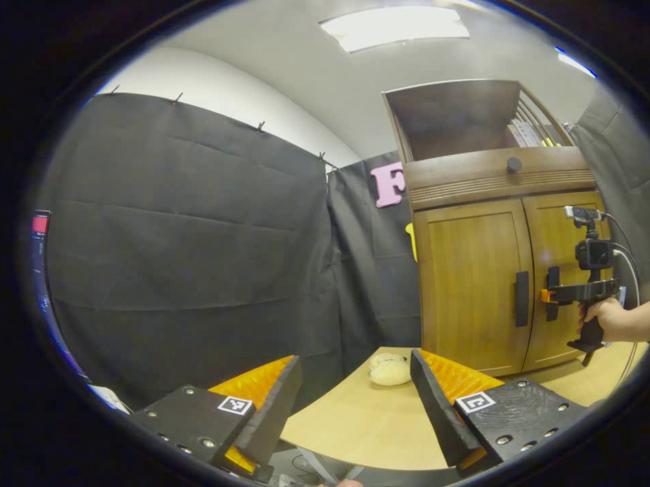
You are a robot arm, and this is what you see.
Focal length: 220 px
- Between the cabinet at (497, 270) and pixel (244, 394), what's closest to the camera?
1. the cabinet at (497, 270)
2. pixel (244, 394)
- 2
